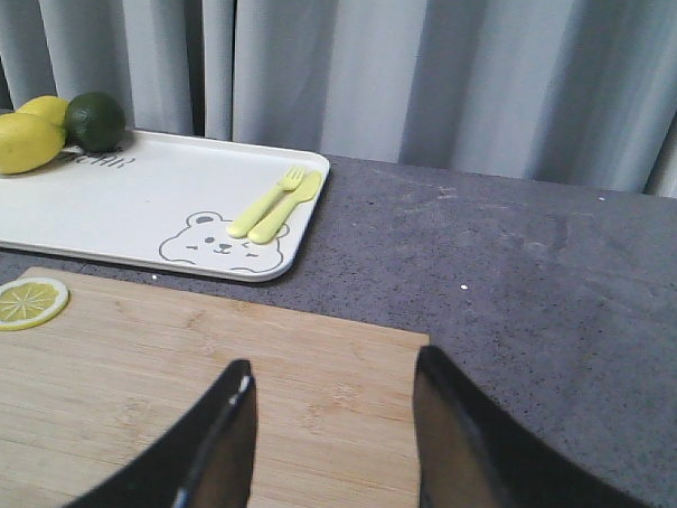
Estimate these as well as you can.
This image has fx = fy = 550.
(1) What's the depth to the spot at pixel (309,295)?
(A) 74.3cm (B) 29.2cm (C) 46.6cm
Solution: C
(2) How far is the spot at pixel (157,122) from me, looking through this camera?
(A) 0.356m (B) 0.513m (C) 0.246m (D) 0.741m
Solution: D
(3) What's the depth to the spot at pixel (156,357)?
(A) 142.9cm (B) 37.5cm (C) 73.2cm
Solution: B
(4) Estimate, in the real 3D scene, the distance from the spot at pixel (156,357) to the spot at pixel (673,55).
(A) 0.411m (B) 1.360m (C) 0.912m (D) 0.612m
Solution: D
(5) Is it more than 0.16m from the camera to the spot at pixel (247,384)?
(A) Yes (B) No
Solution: B
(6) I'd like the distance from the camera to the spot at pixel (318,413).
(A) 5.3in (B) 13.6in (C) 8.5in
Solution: B
